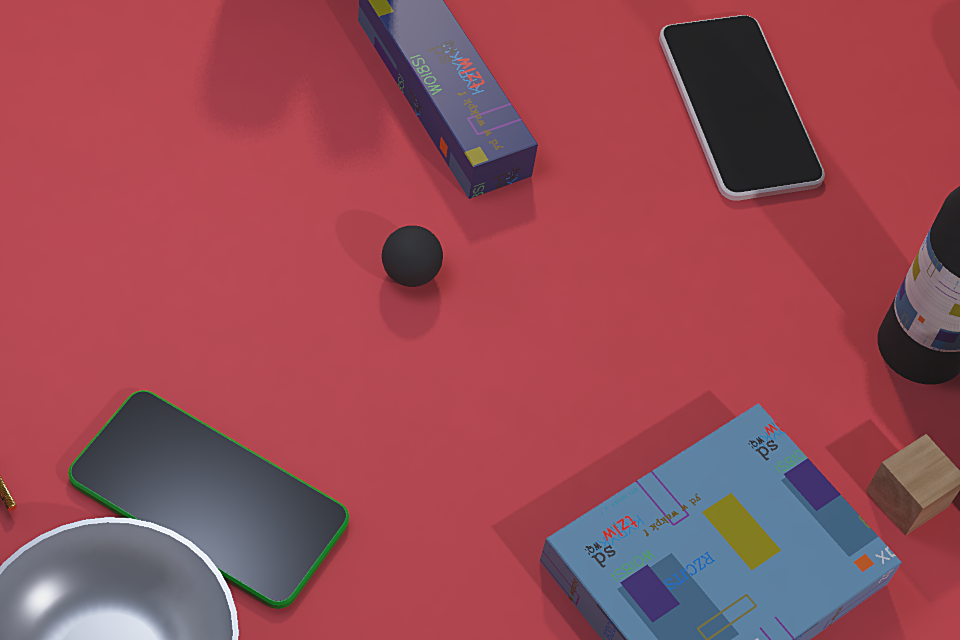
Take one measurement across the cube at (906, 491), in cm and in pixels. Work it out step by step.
Physical size ≈ 5.1 cm
Edges: (884, 511), (946, 457)
Size in pixels = √((946 − 884)² + (511 − 457)²) = 82 px
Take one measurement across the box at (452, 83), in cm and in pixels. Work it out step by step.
Physical size ≈ 5.9 cm
Edges: (412, 108), (484, 64)
Size in pixels = √((484 − 412)² + (108 − 64)²) = 84 px
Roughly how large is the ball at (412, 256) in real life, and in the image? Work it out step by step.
Physical size ≈ 3.9 cm
Edges: (412, 225), (412, 286)
Size in pixels = 286 − 225 = 61 px
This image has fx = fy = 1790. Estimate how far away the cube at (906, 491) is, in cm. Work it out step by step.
Depth = focal length × physical size ÷ size in pixels = 1790 × 5.1 ÷ 82 = 111.3 cm
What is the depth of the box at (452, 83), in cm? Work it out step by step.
Depth = focal length × physical size ÷ size in pixels = 1790 × 5.9 ÷ 84 = 125.7 cm
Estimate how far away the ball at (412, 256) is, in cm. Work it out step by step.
Depth = focal length × physical size ÷ size in pixels = 1790 × 3.9 ÷ 61 = 114.4 cm
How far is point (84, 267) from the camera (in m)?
1.154
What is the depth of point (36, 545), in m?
1.006
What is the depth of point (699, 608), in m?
1.028
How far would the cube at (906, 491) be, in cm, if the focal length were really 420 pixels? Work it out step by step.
Depth = focal length × physical size ÷ size in pixels = 420 × 5.1 ÷ 82 = 26.1 cm
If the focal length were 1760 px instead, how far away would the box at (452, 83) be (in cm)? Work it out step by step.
Depth = focal length × physical size ÷ size in pixels = 1760 × 5.9 ÷ 84 = 123.6 cm
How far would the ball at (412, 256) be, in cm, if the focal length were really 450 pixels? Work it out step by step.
Depth = focal length × physical size ÷ size in pixels = 450 × 3.9 ÷ 61 = 28.8 cm
